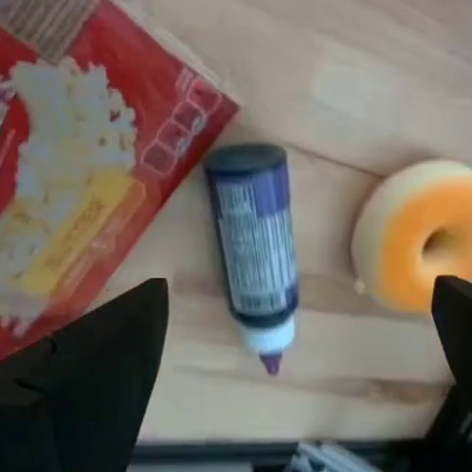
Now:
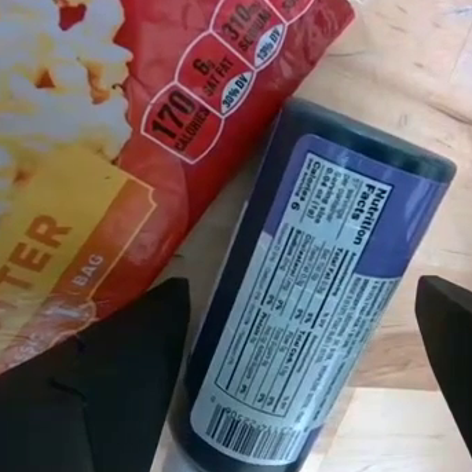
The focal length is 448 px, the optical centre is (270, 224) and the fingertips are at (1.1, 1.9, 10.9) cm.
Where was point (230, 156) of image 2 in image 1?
[180, 172]
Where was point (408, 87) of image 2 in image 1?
[274, 137]
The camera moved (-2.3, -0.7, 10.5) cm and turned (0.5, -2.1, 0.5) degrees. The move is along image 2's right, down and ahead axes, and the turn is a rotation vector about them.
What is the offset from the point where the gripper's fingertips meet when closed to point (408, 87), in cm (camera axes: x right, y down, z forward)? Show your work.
In image 1: (274, 137)
Lens distortion: small
Without the rotation = (274, 137) rotated by (-0.5, 2.1, -0.5) degrees = (290, 141)
Shift in x = 290 − 408 = -118 px
Pixels from centre = 290 − 270 = 20 px
Depth = (focal length × move right − pixels from centre × move ahead) / shift = (448 × (-2.3) − 20 × 10.5) / (-118) = (-1030.4 − 210) / (-118) = -1240.4 / (-118) = 10.5 cm
Right of the camera = (x − centre x) × depth / focal length = (408 − 270) × 10.5 / 448 = 3.2 cm
Down from the camera = (y − centre y) × depth / focal length = (87 − 224) × 10.5 / 448 = -3.2 cm
From the fingertips = (right, down, depth) − fingertips = (3.2, -3.2, 10.5) − (1.1, 1.9, 10.9) = (2.1, -5.1, -0.4) cm
Between the fingers? no
